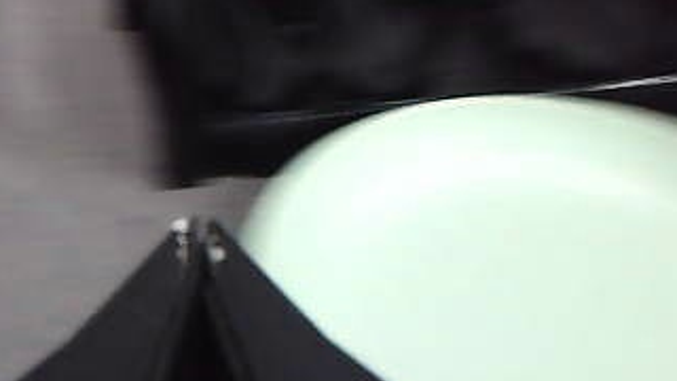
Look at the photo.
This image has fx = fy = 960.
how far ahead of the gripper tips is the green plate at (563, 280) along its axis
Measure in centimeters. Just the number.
14.7
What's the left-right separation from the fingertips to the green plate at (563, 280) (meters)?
right: 0.116
